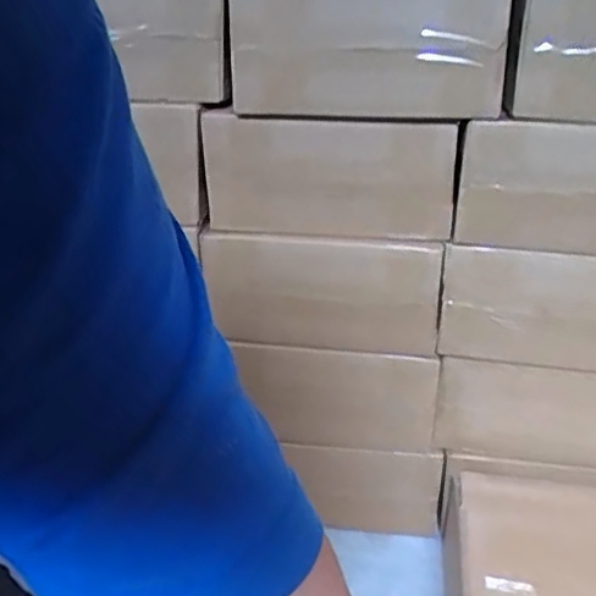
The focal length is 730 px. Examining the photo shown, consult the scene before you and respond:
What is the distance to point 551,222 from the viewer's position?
2.412 feet

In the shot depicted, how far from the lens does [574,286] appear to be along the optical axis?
732 millimetres

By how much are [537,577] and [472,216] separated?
1.271ft

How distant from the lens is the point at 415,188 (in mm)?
761

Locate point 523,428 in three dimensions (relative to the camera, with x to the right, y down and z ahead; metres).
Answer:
(0.253, 0.146, 0.824)

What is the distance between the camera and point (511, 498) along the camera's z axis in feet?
2.58

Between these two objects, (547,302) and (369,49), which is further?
(547,302)

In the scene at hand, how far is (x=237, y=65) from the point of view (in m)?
0.75

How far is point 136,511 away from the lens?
22.1 cm

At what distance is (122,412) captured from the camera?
21.9cm

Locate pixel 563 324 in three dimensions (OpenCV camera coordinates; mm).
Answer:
(274, 27, 758)

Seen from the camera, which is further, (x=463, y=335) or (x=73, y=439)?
(x=463, y=335)

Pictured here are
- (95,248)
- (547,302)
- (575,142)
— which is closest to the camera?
(95,248)

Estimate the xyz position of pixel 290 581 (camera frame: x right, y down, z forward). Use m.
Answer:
(-0.003, 0.092, 0.235)

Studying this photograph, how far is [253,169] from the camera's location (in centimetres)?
79.2

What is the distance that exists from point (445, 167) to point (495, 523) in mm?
376

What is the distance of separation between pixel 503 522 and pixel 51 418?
650 mm

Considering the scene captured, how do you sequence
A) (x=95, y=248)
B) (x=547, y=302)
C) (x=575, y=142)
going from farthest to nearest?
(x=547, y=302) → (x=575, y=142) → (x=95, y=248)

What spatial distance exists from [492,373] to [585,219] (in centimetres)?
20.5

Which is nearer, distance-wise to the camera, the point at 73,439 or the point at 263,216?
the point at 73,439

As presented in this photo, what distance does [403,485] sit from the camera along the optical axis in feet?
2.84

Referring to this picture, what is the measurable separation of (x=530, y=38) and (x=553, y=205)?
0.17 m
